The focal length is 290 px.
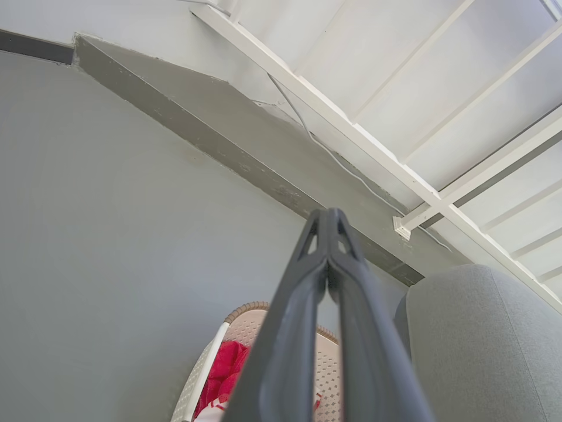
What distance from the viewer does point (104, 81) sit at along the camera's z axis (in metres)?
0.673

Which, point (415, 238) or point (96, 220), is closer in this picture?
point (96, 220)

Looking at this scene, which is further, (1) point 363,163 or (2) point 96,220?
(1) point 363,163

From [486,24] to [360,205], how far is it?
0.621 m

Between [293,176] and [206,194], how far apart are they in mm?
233

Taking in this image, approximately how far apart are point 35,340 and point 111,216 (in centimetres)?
21.1

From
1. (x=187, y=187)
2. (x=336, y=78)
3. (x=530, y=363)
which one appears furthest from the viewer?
(x=336, y=78)

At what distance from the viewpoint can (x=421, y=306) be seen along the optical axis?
2.069 feet

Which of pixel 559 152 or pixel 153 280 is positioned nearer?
pixel 153 280

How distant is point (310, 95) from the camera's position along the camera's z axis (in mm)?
715

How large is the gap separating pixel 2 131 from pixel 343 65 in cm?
82.0

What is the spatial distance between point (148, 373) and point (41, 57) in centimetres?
66.5

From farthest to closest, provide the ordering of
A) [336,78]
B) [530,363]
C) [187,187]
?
[336,78] > [187,187] > [530,363]

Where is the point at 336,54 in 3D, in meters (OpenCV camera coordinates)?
(0.168, -0.481, 0.848)

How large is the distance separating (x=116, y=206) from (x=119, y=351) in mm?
245

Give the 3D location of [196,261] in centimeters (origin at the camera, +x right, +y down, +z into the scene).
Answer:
(-15.8, 9.4, 56.6)

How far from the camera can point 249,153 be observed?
2.358 ft

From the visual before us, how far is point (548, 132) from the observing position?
633mm

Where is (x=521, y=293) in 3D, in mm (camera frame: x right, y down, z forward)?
(495, 173, 531)

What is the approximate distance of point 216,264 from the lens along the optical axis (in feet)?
1.922

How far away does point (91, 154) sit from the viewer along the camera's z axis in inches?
22.46

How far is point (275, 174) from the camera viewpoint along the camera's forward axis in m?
0.738

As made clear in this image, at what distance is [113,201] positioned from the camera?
54.5 cm
